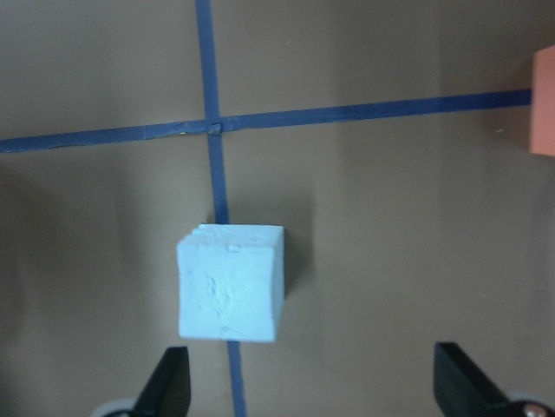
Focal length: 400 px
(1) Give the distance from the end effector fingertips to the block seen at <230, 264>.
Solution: 0.09 metres
